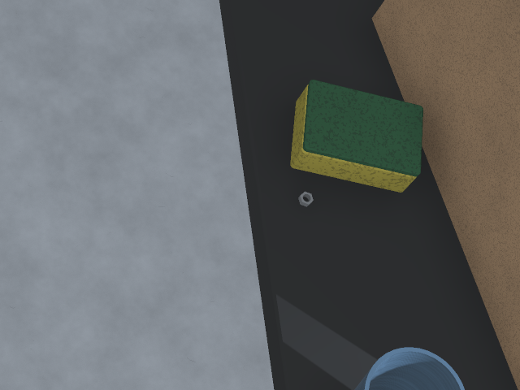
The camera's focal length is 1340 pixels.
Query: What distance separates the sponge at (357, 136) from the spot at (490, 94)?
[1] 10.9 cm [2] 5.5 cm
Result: 1
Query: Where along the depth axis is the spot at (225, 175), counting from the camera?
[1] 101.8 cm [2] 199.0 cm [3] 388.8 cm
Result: 2
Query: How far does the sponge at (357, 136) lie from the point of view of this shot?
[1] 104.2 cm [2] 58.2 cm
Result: 1
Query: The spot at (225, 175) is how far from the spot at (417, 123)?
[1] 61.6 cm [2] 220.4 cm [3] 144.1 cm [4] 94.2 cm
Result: 4
